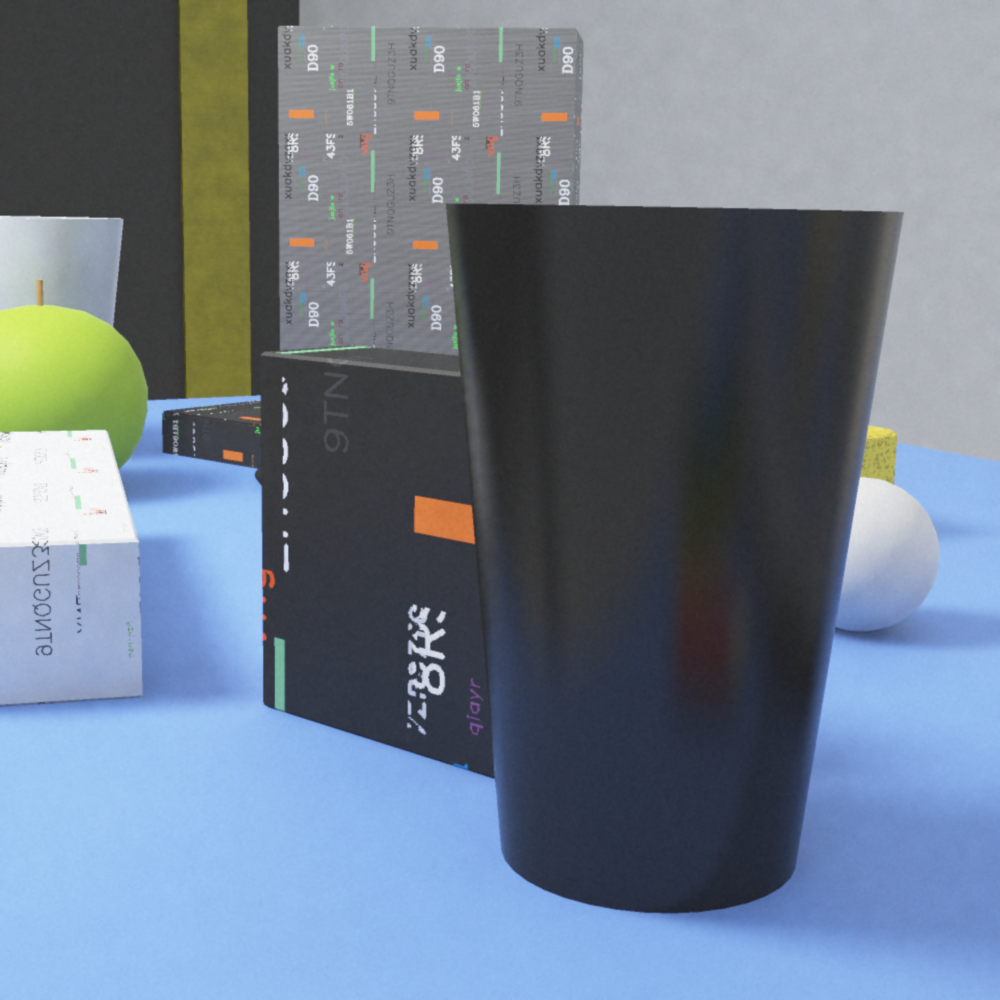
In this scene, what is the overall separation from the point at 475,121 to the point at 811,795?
1.992 ft

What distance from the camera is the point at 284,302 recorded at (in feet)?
2.90

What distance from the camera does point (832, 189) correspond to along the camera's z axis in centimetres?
307.2

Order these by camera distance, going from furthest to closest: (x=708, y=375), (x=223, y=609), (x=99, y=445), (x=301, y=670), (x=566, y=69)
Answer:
(x=566, y=69)
(x=99, y=445)
(x=223, y=609)
(x=301, y=670)
(x=708, y=375)

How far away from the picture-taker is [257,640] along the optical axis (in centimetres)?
41.9

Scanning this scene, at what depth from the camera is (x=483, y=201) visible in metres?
0.86

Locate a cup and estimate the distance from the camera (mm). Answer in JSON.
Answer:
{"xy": [662, 527], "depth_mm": 241}

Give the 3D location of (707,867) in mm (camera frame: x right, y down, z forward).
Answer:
(34, 60, 258)

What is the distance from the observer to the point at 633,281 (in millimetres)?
232

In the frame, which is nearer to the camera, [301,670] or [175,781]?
[175,781]

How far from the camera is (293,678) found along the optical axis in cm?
35.4

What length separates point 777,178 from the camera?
314.0 cm

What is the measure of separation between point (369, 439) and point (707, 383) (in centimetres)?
11.1

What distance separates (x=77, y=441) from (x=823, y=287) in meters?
0.33

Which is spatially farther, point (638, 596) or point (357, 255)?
point (357, 255)

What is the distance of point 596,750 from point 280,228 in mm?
667

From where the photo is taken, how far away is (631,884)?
0.849 feet

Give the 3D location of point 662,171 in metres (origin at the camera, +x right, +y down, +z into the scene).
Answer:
(0.341, -0.690, 3.299)
